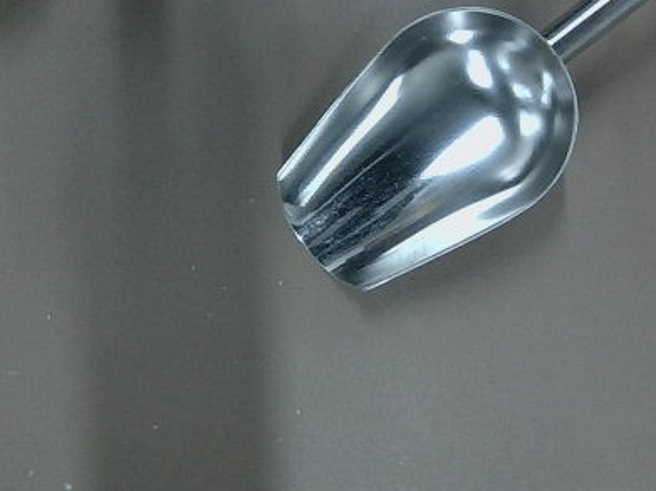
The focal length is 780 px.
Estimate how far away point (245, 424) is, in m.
0.379
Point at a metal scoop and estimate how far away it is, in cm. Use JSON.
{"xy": [426, 146], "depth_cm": 36.0}
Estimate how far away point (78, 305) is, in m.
0.382
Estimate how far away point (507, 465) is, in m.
0.377
